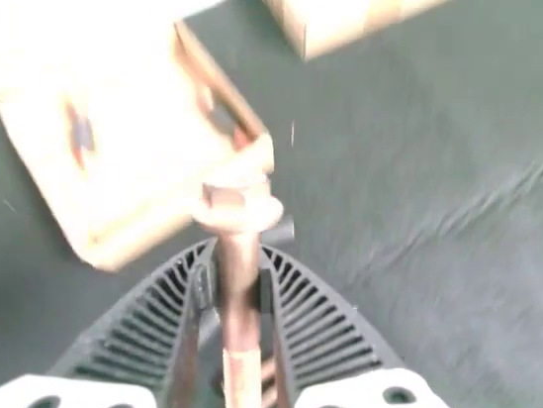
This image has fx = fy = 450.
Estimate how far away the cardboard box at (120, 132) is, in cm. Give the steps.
True size ~ 18.0 cm
Edges: (37, 185), (220, 69)
Size in the image = sqrt((220 - 37)**2 + (185 - 69)**2) = 217 px
Distance from the camera = focal length * true size / size in the image = 450 * 18.0 / 217 = 37.3 cm
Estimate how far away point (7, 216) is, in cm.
37.6
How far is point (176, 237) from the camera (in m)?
0.371
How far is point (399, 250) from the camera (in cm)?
35.8
